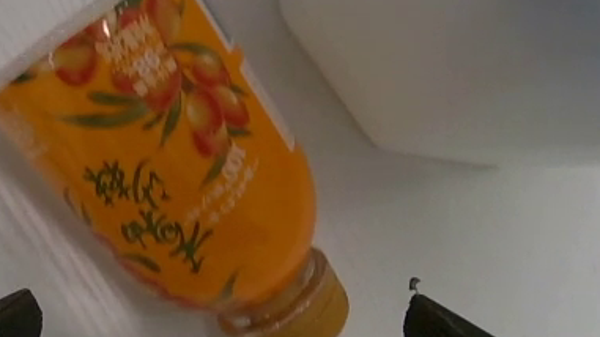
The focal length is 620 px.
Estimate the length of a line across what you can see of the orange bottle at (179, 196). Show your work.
True size ≈ 5.4 cm
Edge pixels: (106, 244), (287, 127)
Apparent size = √((287 − 106)² + (244 − 127)²) = 216 px
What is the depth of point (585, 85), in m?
0.133
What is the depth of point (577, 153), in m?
0.165
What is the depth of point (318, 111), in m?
0.225
